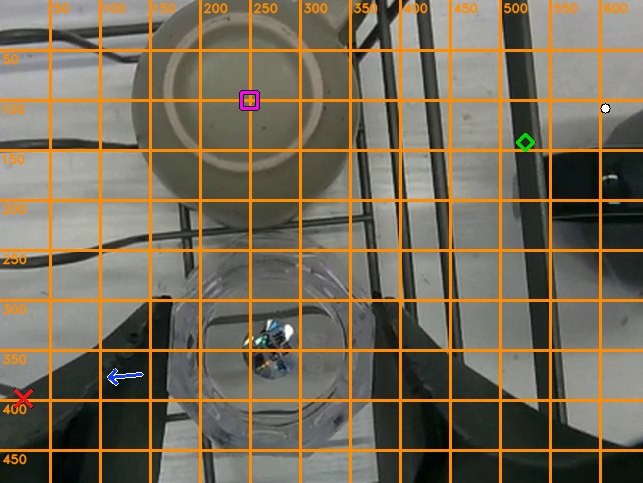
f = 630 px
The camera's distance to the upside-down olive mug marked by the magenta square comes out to 15.4 cm.
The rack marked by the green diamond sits 12.4 cm from the camera.
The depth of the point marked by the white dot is 23.9 cm.
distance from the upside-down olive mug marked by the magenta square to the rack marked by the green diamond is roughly 6.7 cm
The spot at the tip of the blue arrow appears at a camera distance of 11.2 cm.
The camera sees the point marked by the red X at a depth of 10.2 cm.
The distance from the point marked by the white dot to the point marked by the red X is 22.2 cm.
